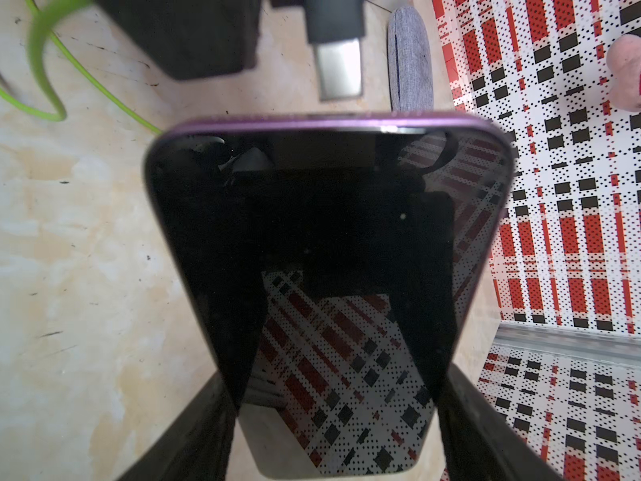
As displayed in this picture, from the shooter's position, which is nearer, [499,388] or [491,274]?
[499,388]

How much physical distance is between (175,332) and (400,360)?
14.4cm

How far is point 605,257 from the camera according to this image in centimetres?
45.7

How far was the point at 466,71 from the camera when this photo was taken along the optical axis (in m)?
0.522

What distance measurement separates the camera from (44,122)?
0.463 feet

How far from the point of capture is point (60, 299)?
0.140 metres

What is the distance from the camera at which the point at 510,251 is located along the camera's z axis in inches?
22.00

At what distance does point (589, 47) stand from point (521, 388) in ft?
1.822

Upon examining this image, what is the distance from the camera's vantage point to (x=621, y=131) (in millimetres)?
399

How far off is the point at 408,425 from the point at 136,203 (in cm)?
17.4

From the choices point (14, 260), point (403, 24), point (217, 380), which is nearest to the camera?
point (217, 380)

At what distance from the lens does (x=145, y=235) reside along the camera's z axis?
0.165 m

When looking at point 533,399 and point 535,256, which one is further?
point 535,256

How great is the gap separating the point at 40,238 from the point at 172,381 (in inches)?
3.85

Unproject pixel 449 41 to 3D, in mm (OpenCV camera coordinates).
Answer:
(262, -374, 525)

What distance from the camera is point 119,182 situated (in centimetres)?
15.9

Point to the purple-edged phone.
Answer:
(320, 233)

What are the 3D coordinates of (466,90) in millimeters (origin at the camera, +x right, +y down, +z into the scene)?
(300, -286, 533)
